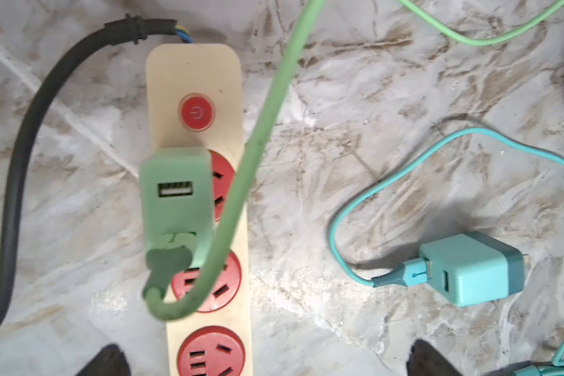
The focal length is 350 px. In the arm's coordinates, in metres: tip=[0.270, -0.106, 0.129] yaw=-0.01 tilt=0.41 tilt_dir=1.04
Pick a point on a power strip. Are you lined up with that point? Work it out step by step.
Power strip: pixel (192, 74)
Spot straight below the gripper: (230, 242)
Gap right in the image ≈ -0.018 m
Gap up in the image ≈ 0.082 m
Image right, in the arm's axes = (cos(yaw), sin(yaw)) = (cos(-0.01), sin(-0.01)) = (1.000, -0.010)
Image up, in the arm's axes = (-sin(yaw), cos(yaw)) = (0.010, 1.000)
Move = gap right × image right + gap up × image up = -0.018 × (1.000, -0.010) + 0.082 × (0.010, 1.000) = (-0.017, 0.082) m
Goal = tip + move = (0.270, -0.106) + (-0.017, 0.082) = (0.253, -0.024) m
Length of the move = √((-0.017)² + 0.082²) = 0.084 m
Lined up (within 0.02 m)? 0.084 ≥ 0.02, so no
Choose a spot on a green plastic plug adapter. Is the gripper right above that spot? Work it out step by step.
Green plastic plug adapter: pixel (475, 265)
Spot straight below the gripper: (230, 242)
Gap right in the image ≈ 0.142 m
Gap up in the image ≈ -0.019 m
Image right, in the arm's axes = (cos(yaw), sin(yaw)) = (cos(-0.01), sin(-0.01)) = (1.000, -0.010)
Image up, in the arm's axes = (-sin(yaw), cos(yaw)) = (0.010, 1.000)
Move = gap right × image right + gap up × image up = 0.142 × (1.000, -0.010) + (-0.019) × (0.010, 1.000) = (0.142, -0.020) m
Goal = tip + move = (0.270, -0.106) + (0.142, -0.020) = (0.412, -0.126) m
Length of the move = √(0.142² + (-0.020)²) = 0.143 m
Lined up (within 0.02 m)? 0.143 ≥ 0.02, so no
